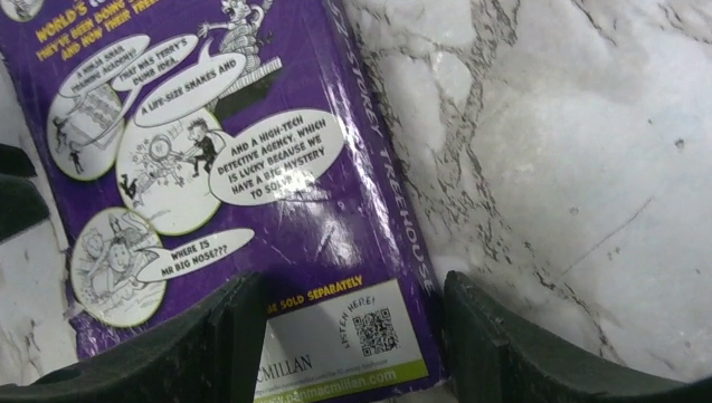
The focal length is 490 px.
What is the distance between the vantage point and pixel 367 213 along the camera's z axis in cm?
13.9

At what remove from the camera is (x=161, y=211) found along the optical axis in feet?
0.542

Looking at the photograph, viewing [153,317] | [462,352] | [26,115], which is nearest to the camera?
[462,352]

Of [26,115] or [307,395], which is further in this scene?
[26,115]

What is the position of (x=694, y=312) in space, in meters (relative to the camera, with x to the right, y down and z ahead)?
(0.091, 0.030, 0.125)

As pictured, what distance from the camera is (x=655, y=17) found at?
0.422 ft

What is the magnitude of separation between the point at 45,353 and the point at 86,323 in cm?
8.1

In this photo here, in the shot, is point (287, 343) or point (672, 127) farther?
point (287, 343)

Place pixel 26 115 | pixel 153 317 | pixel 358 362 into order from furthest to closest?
pixel 26 115
pixel 153 317
pixel 358 362

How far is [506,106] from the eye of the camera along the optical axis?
0.144 metres

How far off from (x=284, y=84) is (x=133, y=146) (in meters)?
0.061

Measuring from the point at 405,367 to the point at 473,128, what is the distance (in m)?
0.074

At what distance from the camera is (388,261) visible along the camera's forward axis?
0.137 metres

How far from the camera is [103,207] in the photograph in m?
0.175

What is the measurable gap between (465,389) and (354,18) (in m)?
0.121

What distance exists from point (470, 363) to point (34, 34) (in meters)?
0.195

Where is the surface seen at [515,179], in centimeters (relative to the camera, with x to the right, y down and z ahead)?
(4.8, -0.7, 14.4)

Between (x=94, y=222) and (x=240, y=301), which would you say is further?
(x=94, y=222)

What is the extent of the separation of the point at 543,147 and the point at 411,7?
6.1 centimetres

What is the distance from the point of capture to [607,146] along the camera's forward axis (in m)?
0.133

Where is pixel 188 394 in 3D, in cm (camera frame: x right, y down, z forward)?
(-3.0, 3.5, 8.6)

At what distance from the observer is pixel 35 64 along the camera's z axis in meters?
0.187

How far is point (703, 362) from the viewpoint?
0.406ft
